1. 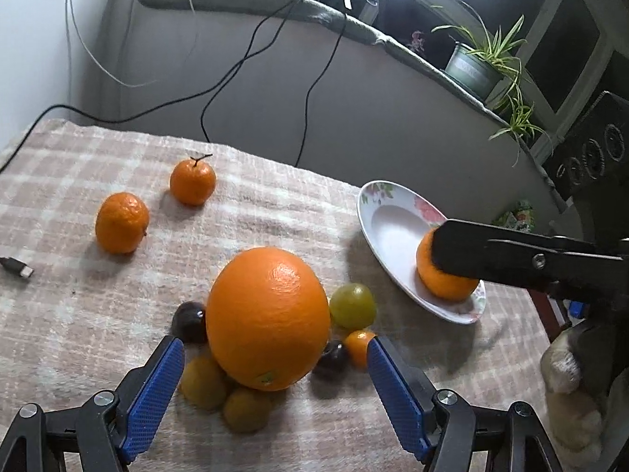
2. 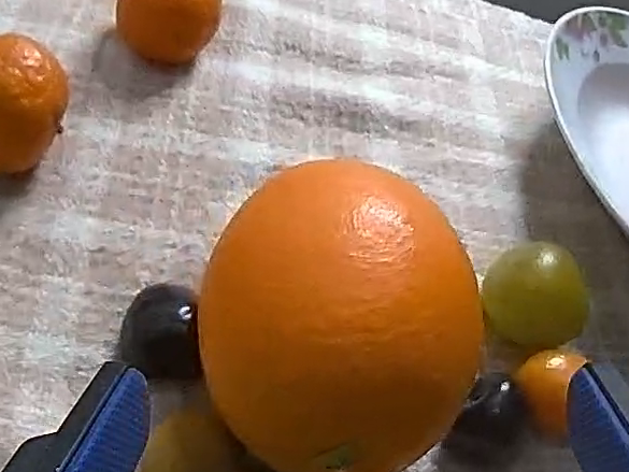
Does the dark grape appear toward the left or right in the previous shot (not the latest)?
Left
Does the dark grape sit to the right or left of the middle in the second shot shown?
Left
